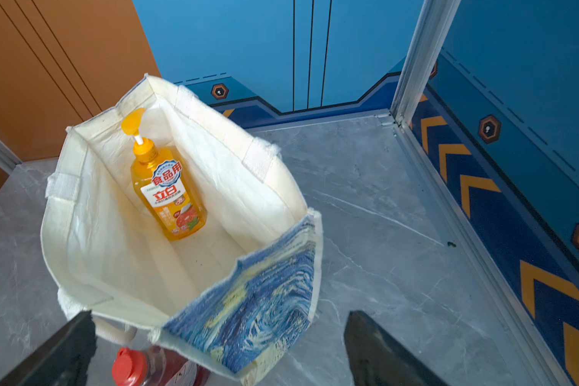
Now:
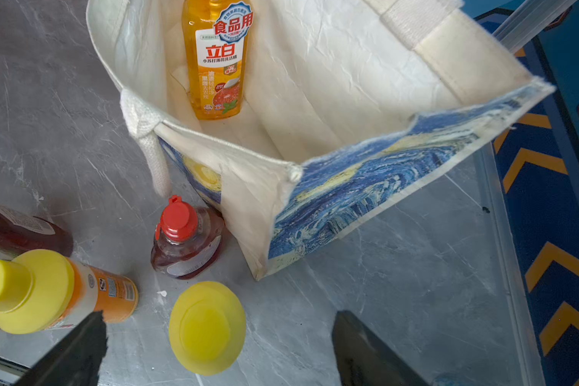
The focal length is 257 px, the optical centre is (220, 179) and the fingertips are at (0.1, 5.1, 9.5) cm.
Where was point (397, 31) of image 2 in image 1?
[252, 172]
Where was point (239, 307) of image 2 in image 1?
out of view
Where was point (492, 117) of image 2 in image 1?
[307, 232]
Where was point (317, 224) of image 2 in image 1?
[258, 328]
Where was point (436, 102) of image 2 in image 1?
[287, 218]
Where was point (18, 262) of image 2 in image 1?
out of view
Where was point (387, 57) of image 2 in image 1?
[254, 189]
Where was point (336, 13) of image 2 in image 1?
[221, 161]
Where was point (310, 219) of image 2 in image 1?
[242, 330]
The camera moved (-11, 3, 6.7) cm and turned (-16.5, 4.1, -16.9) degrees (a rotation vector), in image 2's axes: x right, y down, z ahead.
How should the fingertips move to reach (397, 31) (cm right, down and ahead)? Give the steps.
Match in image 1: (252, 172)
Lens distortion: small
Without the rotation = (252, 172) rotated by (16.5, -4.1, 16.9) degrees = (246, 104)
Parallax in x = 246 - 397 = -151 px
Pixels from centre = 246 - 220 = 26 px
Depth = (focal length * move right - pixels from centre * move ahead) / parallax = (257 * (-11) - 26 * 6.7) / (-151) = (-2827 - 174.2) / (-151) = -3001.2 / (-151) = 19.9 cm
Right of the camera ≈ 13.8 cm
Down from the camera ≈ -10.7 cm
From the fingertips = (right, down, depth) - fingertips = (13.8, -10.7, 19.9) - (0.1, 5.1, 9.5) = (13.7, -15.8, 10.4) cm
Would closing now pinch that exact spot? no
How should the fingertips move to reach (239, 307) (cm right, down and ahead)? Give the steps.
Match in image 1: out of view, so can't triangulate
Depth ≈ 17.5 cm
Right of the camera ≈ 1.4 cm
Down from the camera ≈ 8.2 cm
From the fingertips = (right, down, depth) - fingertips = (1.4, 8.2, 17.5) - (0.1, 5.1, 9.5) = (1.3, 3.1, 8.0) cm
Would closing now pinch that exact spot? no
